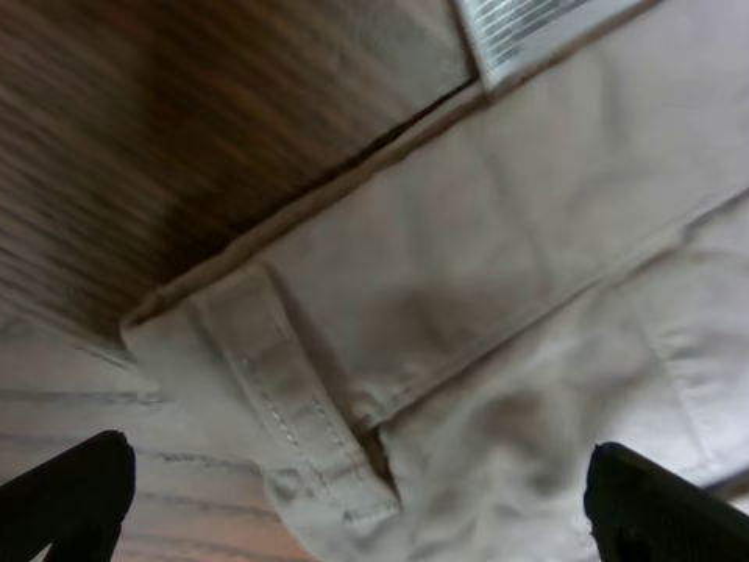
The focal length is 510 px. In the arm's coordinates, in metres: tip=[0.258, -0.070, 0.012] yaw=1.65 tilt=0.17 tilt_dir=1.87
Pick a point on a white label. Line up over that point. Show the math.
White label: pixel (534, 24)
Going straight down, the gripper lands at: (347, 405)
Error right in the image ≈ 0.035 m
Error up in the image ≈ 0.075 m
Image right, in the arm's axes = (cos(yaw), sin(yaw)) = (cos(1.65), sin(1.65)) = (-0.079, 0.997)
Image up, in the arm's axes = (-sin(yaw), cos(yaw)) = (-0.997, -0.079)
Move = error right · image right + error up · image up = 0.035 · (-0.079, 0.997) + 0.075 · (-0.997, -0.079) = (-0.078, 0.029) m
Target = tip + move = (0.258, -0.070) + (-0.078, 0.029) = (0.180, -0.041) m
Distance to move = √((-0.078)² + 0.029²) = 0.083 m
Lined up before moving (within 0.02 m)? 0.083 ≥ 0.02, so no
